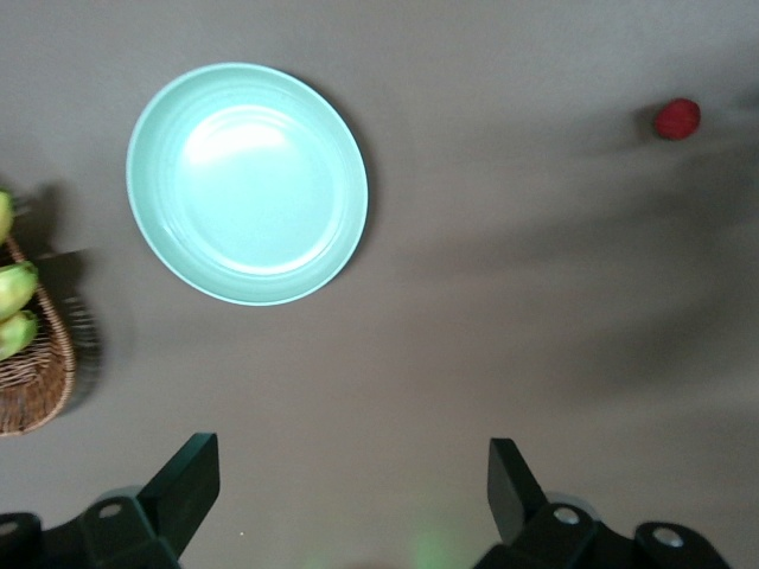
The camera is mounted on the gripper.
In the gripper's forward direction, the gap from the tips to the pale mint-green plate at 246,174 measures 24 centimetres.
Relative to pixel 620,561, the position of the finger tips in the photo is higher.
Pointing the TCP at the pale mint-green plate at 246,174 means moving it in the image up.
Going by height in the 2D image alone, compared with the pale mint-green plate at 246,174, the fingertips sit lower.
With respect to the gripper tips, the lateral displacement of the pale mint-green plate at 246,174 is 11 centimetres to the left.
